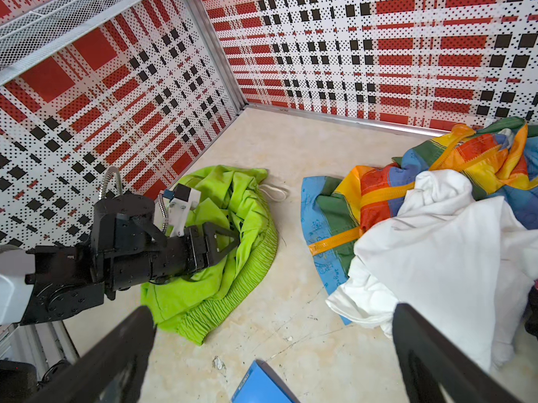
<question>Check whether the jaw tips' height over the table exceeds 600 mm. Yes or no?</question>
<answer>No.</answer>
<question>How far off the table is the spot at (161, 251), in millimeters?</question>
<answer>155 mm.</answer>
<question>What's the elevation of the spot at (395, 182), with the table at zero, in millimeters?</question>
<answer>113 mm.</answer>
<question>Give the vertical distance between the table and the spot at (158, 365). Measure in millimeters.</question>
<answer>0 mm.</answer>
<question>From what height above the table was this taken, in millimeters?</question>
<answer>433 mm.</answer>
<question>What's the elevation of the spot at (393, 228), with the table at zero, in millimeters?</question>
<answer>119 mm.</answer>
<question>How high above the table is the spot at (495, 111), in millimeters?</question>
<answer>32 mm.</answer>
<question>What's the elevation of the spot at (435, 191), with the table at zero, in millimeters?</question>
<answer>101 mm.</answer>
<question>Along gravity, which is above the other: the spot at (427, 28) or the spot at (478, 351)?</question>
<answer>The spot at (427, 28).</answer>
